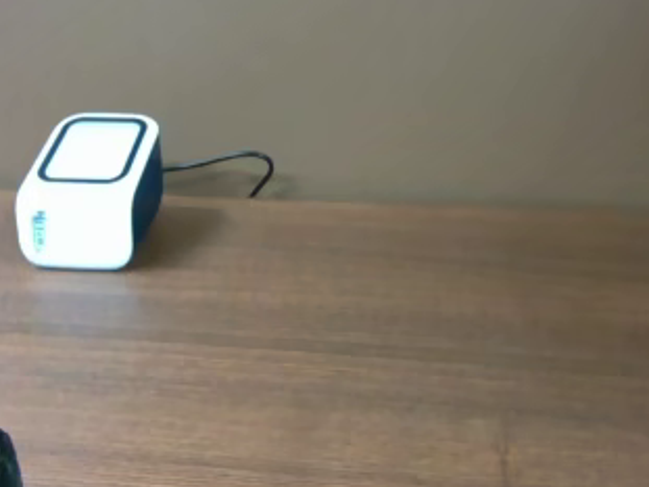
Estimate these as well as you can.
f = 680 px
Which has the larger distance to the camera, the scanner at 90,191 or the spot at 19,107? I think the spot at 19,107.
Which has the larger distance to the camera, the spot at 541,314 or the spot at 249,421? I think the spot at 541,314.
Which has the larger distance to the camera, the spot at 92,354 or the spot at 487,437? I think the spot at 92,354.
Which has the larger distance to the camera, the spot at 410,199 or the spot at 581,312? I think the spot at 410,199.
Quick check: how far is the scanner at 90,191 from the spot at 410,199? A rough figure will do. About 11 inches.
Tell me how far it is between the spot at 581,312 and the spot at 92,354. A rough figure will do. They're about 13 inches apart.
